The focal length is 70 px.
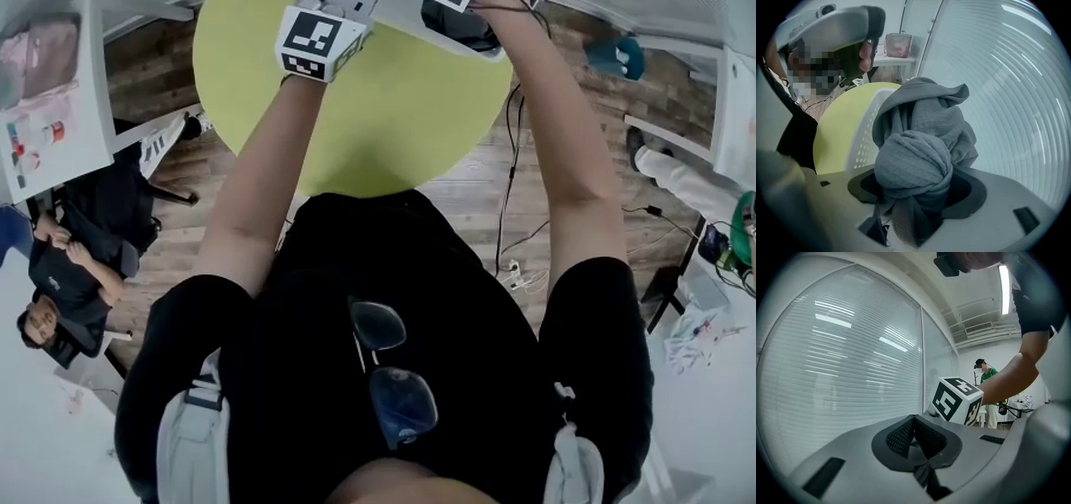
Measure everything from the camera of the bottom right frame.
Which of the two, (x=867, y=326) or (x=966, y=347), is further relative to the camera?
(x=966, y=347)

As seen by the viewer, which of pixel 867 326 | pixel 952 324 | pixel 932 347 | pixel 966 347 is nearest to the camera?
pixel 867 326

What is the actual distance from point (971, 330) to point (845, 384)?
9.316 ft

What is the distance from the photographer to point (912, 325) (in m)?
0.656

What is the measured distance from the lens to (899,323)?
0.536m

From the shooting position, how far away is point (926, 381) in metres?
0.683

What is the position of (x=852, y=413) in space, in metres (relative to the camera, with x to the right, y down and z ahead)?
(-0.288, 0.165, 0.269)

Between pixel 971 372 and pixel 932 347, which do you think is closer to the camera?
pixel 932 347

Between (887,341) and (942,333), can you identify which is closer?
(887,341)

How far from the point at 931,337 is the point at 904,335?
489mm

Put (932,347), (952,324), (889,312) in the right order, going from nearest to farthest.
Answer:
1. (889,312)
2. (932,347)
3. (952,324)

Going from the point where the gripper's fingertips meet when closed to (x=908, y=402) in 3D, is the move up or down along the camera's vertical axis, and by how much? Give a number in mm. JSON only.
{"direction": "down", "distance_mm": 120}

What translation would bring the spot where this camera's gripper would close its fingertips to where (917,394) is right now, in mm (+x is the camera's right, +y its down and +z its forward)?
(23, 82, 486)

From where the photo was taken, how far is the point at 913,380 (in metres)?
0.583

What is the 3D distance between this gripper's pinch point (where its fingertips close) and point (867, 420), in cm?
35.9

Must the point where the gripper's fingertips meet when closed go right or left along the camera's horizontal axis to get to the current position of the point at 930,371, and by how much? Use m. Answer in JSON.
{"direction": "right", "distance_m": 0.167}

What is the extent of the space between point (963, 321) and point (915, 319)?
81.69 inches

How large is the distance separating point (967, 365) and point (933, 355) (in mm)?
2114

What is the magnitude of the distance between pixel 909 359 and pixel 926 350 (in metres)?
0.280

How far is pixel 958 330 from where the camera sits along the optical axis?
2.151 meters

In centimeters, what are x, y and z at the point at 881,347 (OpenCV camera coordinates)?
(-19.7, -19.2, 41.6)

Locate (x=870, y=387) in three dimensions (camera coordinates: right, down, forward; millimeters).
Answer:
(-225, 48, 352)

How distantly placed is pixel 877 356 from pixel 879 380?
13.7 cm

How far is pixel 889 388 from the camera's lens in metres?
0.430

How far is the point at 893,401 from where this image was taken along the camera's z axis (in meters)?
0.438

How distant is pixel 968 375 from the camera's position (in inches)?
85.30

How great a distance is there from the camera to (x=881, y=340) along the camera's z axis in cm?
41.6
